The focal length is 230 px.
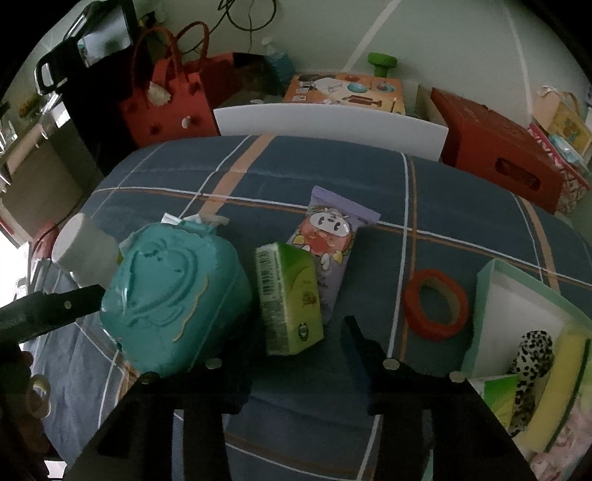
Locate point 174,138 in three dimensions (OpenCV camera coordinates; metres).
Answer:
(-0.283, -0.278, 0.405)

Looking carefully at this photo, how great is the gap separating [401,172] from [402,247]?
11.5 centimetres

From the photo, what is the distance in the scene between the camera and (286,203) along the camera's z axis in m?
0.23

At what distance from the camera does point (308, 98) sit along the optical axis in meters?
0.35

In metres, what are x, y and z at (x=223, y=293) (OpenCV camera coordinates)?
(-0.035, 0.015, 0.099)

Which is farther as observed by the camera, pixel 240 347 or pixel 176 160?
pixel 176 160

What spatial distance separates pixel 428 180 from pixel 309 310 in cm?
22.7

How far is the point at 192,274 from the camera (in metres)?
0.09

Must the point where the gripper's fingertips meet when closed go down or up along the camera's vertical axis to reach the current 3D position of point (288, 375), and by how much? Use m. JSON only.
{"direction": "down", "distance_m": 0.043}

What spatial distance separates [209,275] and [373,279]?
0.423ft

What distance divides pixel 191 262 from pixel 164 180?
0.26 meters

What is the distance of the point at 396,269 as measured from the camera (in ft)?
0.59

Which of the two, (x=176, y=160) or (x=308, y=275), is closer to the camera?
(x=308, y=275)

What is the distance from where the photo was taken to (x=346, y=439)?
11.7 centimetres

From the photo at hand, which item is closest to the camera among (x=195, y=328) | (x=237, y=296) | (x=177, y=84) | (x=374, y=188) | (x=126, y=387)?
(x=195, y=328)

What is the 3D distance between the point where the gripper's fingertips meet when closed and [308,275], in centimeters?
3.0

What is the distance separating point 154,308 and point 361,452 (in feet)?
0.51

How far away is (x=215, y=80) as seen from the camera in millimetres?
310

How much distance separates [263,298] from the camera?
117 millimetres

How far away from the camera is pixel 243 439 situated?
12.1cm

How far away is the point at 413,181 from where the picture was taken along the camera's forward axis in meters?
0.24

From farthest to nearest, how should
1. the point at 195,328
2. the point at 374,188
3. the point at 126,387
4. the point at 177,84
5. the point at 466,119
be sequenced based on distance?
the point at 177,84 → the point at 466,119 → the point at 374,188 → the point at 126,387 → the point at 195,328

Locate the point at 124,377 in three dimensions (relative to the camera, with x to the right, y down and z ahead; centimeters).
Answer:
(-16.2, 10.8, 14.3)

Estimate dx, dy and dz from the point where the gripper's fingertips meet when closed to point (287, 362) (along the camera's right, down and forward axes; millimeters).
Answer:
(-9, 35, 20)

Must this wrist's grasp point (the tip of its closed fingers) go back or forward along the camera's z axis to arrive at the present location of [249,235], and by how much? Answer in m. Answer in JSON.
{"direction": "forward", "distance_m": 0.080}

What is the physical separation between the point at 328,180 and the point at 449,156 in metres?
0.29

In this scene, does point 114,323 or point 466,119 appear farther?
point 466,119
